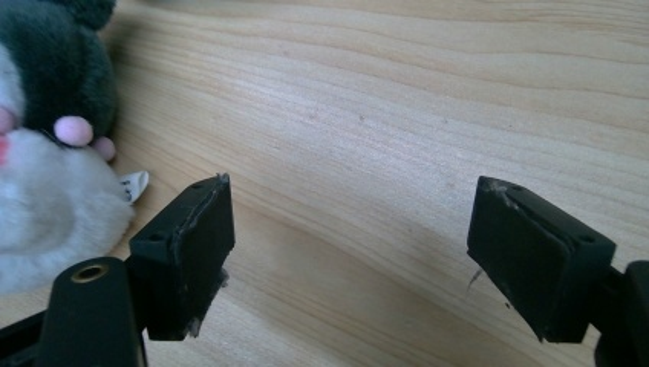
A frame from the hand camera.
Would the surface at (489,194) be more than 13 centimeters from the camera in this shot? No
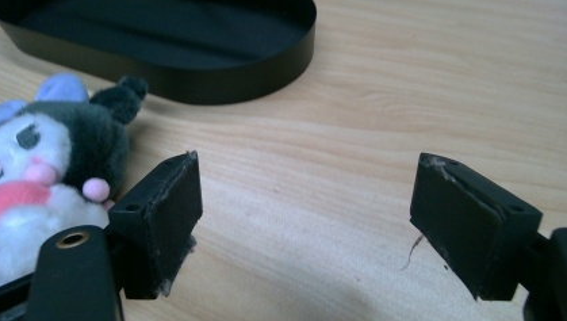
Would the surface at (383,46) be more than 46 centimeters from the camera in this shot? No
